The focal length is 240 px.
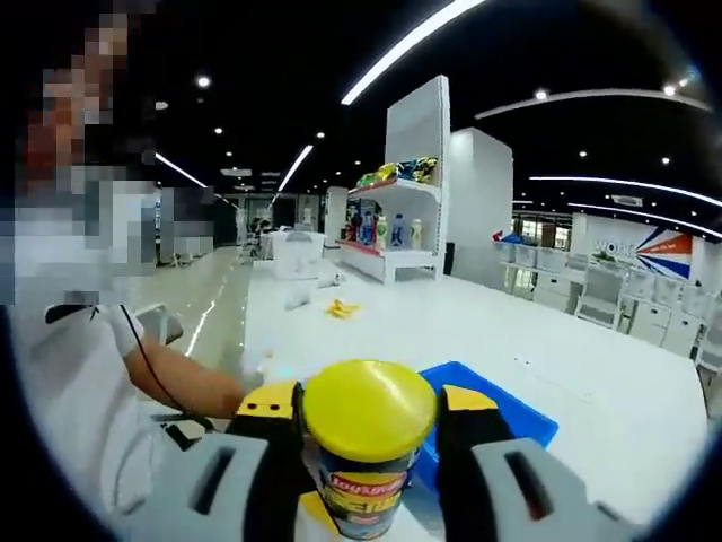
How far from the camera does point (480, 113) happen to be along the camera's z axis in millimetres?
2450

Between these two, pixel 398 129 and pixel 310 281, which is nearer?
pixel 310 281

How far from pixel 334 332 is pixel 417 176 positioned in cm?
98.1

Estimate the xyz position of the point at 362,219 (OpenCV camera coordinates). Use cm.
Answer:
(-6.5, -32.8, 146.1)

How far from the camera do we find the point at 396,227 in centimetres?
152.8

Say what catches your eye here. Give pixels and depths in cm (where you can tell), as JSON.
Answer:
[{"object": "can", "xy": [364, 496]}, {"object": "blue box", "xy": [524, 422], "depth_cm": 23.3}, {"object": "yellow lid", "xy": [370, 426], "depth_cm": 7.8}, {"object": "white table", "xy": [451, 339], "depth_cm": 61.9}]

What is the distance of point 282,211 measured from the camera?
6.01 meters

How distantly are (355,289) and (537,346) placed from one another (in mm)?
771

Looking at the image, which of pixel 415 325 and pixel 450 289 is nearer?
pixel 415 325

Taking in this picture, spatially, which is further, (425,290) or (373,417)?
(425,290)

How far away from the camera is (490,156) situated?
278.8cm

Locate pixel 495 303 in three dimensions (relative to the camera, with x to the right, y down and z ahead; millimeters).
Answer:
(546, 138, 956)

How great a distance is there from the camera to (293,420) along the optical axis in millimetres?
71

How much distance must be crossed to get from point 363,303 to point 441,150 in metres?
0.97

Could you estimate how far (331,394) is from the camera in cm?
9.2

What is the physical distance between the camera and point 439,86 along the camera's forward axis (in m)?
1.12

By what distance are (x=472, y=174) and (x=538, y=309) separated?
2.34m

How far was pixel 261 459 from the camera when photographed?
46 millimetres
